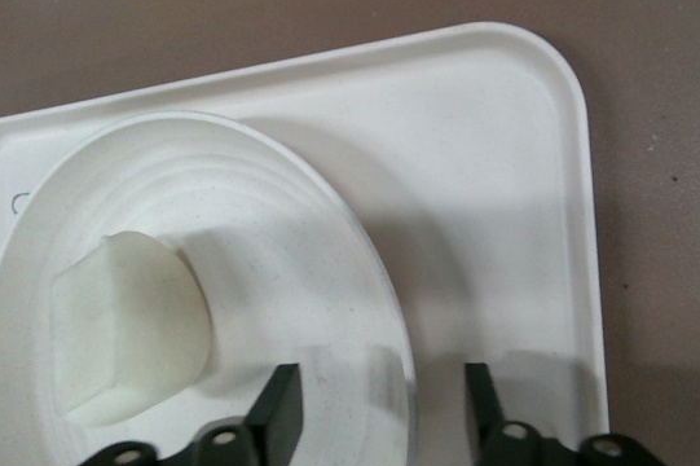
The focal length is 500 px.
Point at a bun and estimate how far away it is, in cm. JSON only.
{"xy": [127, 326], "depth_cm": 16.7}
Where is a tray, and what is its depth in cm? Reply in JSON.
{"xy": [515, 203], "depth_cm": 16.5}
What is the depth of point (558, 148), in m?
0.161
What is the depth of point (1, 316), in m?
0.214
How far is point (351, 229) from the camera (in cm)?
18.2
